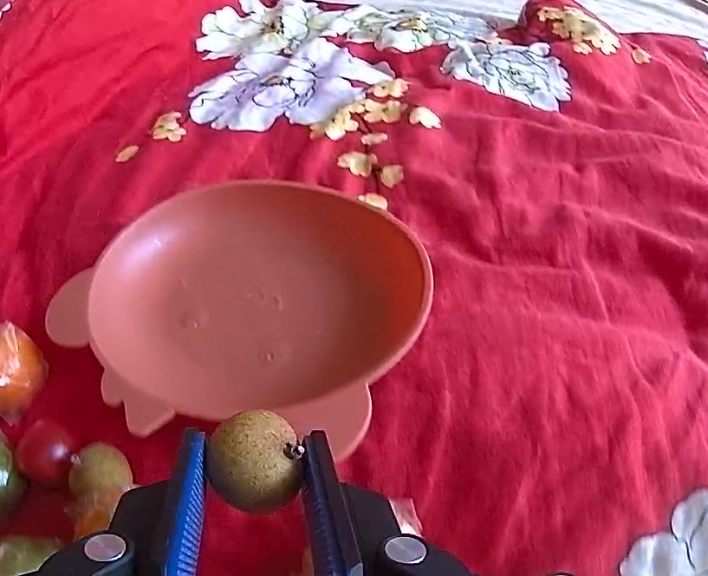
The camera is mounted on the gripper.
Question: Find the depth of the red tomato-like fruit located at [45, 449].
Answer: about 18.0 cm

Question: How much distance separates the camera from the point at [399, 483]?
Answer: about 17.5 cm

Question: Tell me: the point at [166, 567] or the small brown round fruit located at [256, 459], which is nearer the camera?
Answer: the point at [166, 567]

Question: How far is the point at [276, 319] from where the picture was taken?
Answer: about 23.5 cm

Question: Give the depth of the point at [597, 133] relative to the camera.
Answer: about 30.3 cm

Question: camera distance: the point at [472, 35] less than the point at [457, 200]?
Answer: no

